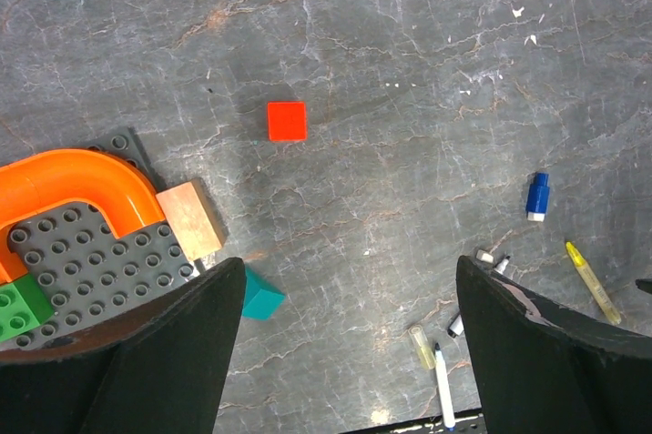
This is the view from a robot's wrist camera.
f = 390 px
**If you kept only the pixel columns with index below width / 2, would the white pen at (448,415) still be visible? Answer in JSON.**
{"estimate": "no"}

**A bar sliding in from the right side of the image would reach which one last, the yellow pen at (582,266) or the white pen at (448,415)? Answer in JSON.**
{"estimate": "the white pen"}

**If you tore the picture into two strips with a vertical tear separating the blue pen cap at (539,188) from the small red cube at (287,124), which strip would the blue pen cap at (539,188) be on, the left or right strip? Answer in JSON.**
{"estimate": "right"}

**With x counting up from the image's left edge, would assigning the yellow pen at (582,266)'s x to the small red cube at (287,124) by mistake give an x that is too small or too large? Answer in JSON.**
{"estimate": "too large"}

